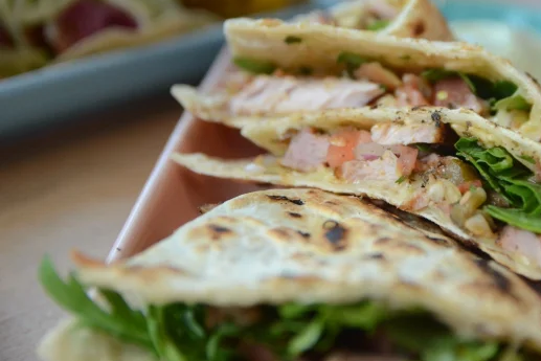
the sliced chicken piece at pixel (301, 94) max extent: 43 millimeters.
